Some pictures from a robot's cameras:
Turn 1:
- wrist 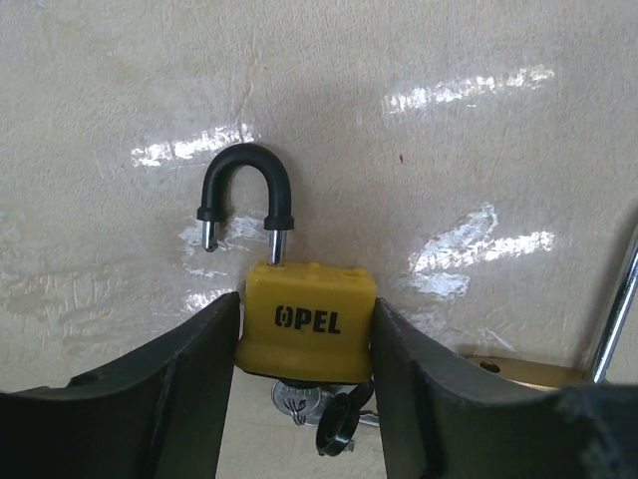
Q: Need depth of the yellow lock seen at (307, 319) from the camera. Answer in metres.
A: The depth at the yellow lock seen at (307, 319) is 0.131m.
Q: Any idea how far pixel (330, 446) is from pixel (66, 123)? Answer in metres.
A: From pixel (330, 446) to pixel (66, 123) it is 0.154m.
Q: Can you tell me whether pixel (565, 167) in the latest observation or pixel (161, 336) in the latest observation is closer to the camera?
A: Of pixel (161, 336) in the latest observation and pixel (565, 167) in the latest observation, the one nearer the lens is pixel (161, 336) in the latest observation.
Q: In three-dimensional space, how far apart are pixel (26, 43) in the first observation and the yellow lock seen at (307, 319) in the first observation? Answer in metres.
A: The vector from pixel (26, 43) in the first observation to the yellow lock seen at (307, 319) in the first observation has a length of 0.138m.
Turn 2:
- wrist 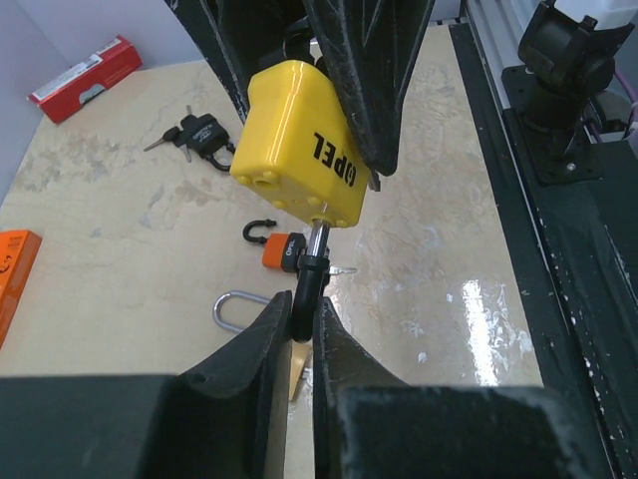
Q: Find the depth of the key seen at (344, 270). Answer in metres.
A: In this image, the depth of the key seen at (344, 270) is roughly 0.444m.
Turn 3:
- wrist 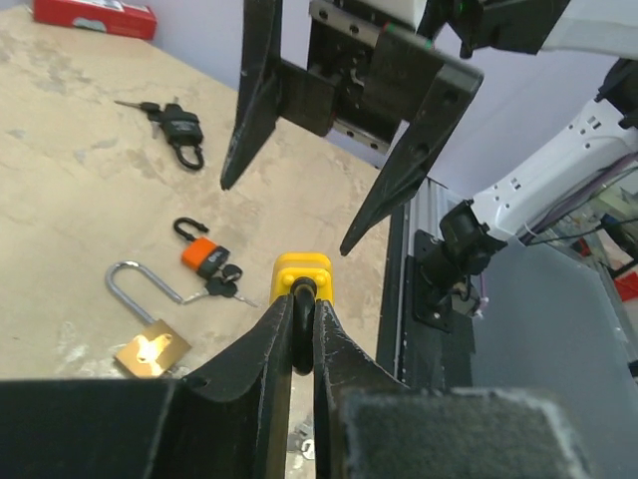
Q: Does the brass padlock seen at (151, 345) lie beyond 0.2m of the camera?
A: yes
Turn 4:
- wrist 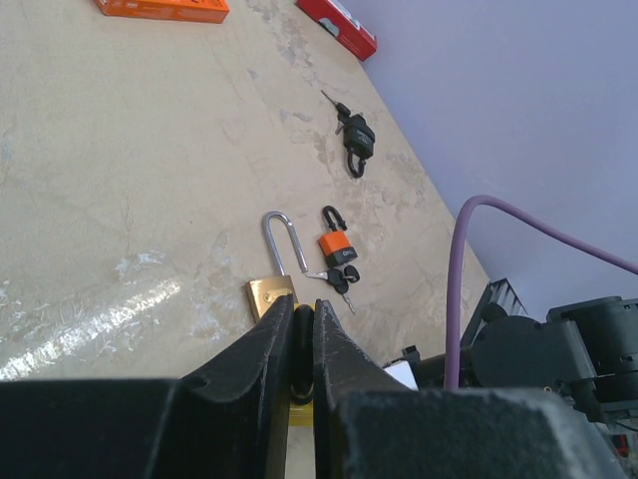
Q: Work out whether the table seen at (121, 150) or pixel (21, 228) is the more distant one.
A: Comparing pixel (21, 228) and the table seen at (121, 150), the more distant object is the table seen at (121, 150).
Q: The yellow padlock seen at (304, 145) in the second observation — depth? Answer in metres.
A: The yellow padlock seen at (304, 145) in the second observation sits 0.112m from the camera.
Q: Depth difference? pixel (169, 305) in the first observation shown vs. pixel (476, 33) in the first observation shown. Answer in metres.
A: Pixel (169, 305) in the first observation shown is more remote from the camera than pixel (476, 33) in the first observation shown by 0.032m.
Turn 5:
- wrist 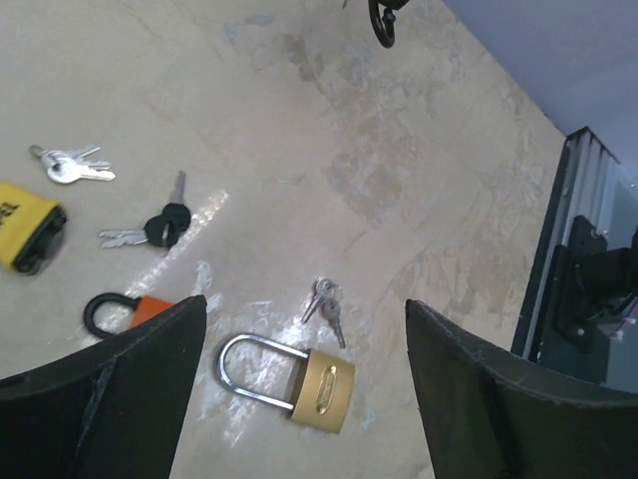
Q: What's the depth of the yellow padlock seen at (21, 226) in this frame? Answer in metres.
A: From the look of it, the yellow padlock seen at (21, 226) is 0.234m from the camera.
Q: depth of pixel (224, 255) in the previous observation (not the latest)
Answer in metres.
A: The z-distance from the camera to pixel (224, 255) in the previous observation (not the latest) is 0.401m.
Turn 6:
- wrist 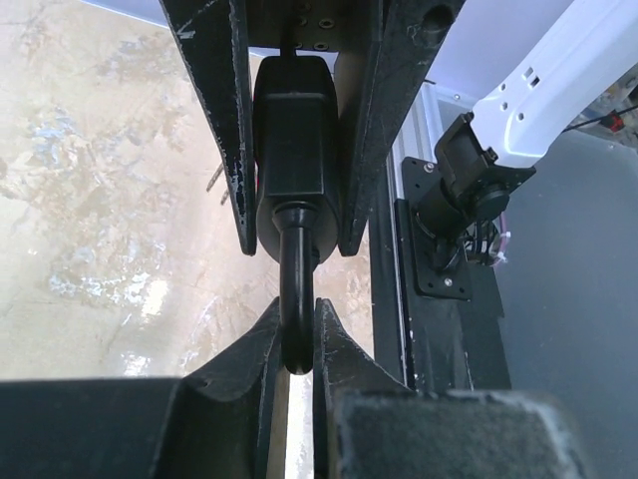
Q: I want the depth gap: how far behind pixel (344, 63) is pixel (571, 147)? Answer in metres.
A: The depth gap between pixel (344, 63) and the farther pixel (571, 147) is 0.568m.
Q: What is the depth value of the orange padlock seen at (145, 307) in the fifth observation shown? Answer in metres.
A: The orange padlock seen at (145, 307) in the fifth observation shown appears at a camera distance of 0.263m.
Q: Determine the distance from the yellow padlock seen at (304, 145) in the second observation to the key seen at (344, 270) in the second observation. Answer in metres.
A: Taking depth into account, the yellow padlock seen at (304, 145) in the second observation and the key seen at (344, 270) in the second observation are 0.338m apart.
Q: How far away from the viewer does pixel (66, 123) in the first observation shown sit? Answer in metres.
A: The distance from the camera to pixel (66, 123) in the first observation shown is 0.142m.
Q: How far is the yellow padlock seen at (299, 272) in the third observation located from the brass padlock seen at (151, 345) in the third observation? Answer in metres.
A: The Euclidean distance from the yellow padlock seen at (299, 272) in the third observation to the brass padlock seen at (151, 345) in the third observation measures 0.282m.
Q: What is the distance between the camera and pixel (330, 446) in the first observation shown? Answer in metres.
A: In camera coordinates, pixel (330, 446) in the first observation shown has a depth of 0.143m.
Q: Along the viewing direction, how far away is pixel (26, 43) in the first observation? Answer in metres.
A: The camera is separated from pixel (26, 43) in the first observation by 0.135m.
